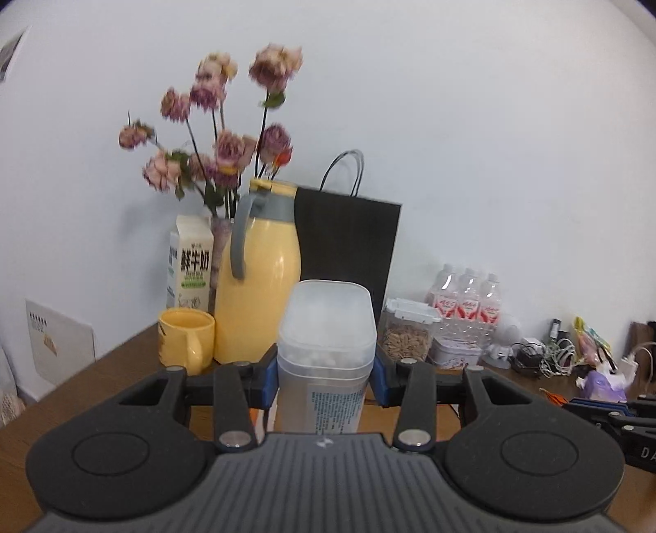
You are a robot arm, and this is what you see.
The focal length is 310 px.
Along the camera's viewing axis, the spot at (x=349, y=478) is 4.8 cm out.
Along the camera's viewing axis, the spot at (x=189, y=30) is 61.5 cm out.
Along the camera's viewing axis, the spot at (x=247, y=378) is 10.2 cm out.
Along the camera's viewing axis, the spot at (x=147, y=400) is 7.8 cm out.
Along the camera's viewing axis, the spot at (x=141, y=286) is 72.6 cm out.
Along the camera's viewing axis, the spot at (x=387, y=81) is 63.7 cm out.
